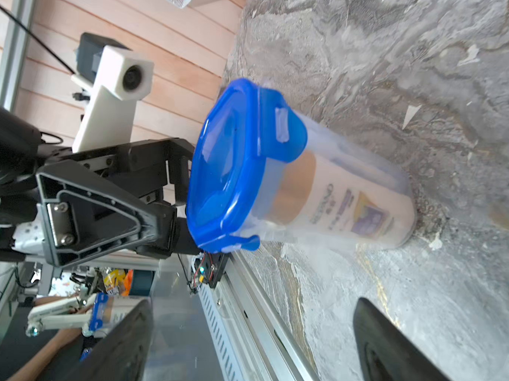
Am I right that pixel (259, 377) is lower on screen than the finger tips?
yes
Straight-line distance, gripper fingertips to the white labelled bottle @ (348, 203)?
about 7.8 centimeters
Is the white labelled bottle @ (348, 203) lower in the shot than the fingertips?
no
